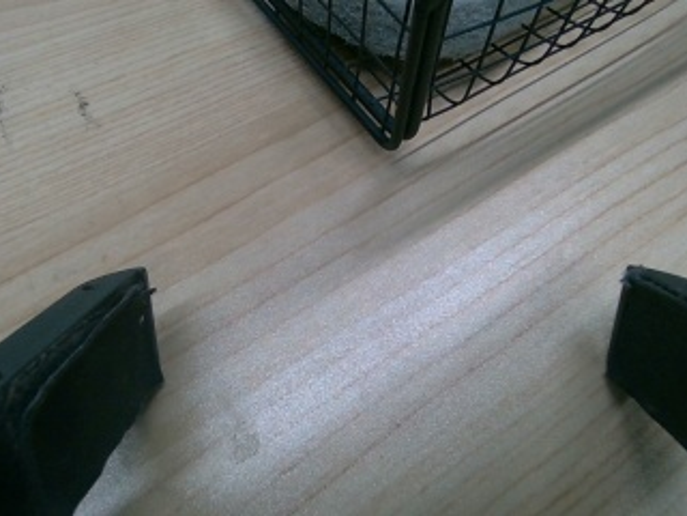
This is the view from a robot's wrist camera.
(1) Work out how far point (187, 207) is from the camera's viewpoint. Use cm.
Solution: 11.3 centimetres.
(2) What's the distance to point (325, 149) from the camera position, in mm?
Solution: 122 millimetres.
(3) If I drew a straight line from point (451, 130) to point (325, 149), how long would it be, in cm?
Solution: 3.5 centimetres.
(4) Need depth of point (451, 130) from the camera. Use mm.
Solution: 126 millimetres.
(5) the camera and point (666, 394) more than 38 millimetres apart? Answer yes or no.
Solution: Yes.
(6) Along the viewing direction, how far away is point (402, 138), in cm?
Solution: 11.2 centimetres.
